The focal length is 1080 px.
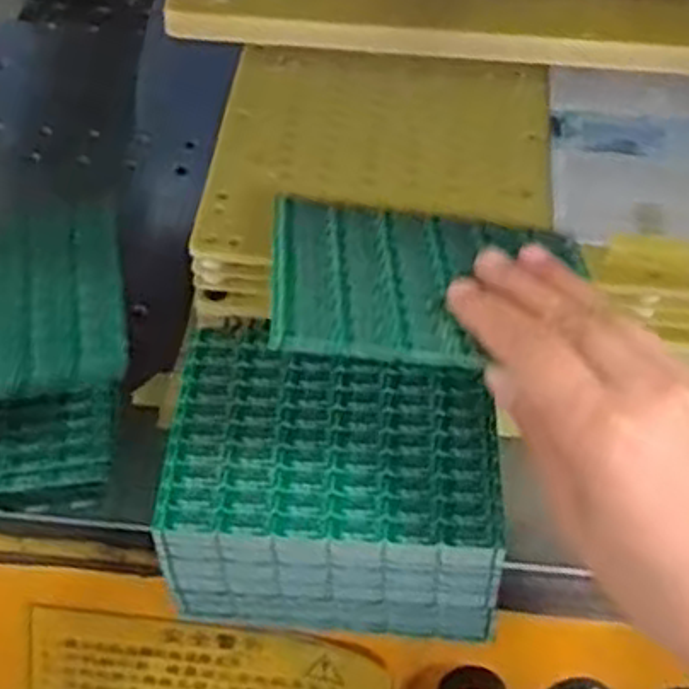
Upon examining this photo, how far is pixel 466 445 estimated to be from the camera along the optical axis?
41.3 centimetres

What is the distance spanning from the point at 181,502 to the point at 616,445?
0.159m

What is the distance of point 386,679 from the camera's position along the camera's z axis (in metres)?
0.449

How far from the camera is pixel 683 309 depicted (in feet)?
1.498

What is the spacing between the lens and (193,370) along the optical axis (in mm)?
436

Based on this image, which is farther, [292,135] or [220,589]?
[292,135]

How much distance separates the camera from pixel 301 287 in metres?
0.382

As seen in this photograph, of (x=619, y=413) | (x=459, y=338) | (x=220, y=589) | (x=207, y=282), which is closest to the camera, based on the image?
(x=619, y=413)

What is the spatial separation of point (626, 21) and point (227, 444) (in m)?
0.216

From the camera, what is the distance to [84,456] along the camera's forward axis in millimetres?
468

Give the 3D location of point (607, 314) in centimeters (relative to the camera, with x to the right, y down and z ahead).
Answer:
(9.1, -1.0, 37.1)

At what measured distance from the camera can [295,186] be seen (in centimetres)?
47.9

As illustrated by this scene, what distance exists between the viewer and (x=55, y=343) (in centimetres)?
44.0

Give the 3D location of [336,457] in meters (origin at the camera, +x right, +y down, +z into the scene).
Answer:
(-0.003, 0.043, 0.408)

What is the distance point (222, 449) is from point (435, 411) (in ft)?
0.276

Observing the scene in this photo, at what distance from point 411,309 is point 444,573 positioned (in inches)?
3.93

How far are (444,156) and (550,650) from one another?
8.79 inches

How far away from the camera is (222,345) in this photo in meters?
0.443

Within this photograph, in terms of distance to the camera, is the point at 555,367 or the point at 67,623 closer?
the point at 555,367

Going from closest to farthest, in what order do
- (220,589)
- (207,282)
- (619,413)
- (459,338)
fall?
(619,413)
(459,338)
(220,589)
(207,282)

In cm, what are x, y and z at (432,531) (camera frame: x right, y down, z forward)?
(3.1, 6.7, 38.8)

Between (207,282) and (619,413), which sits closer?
(619,413)

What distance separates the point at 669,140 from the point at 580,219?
77mm
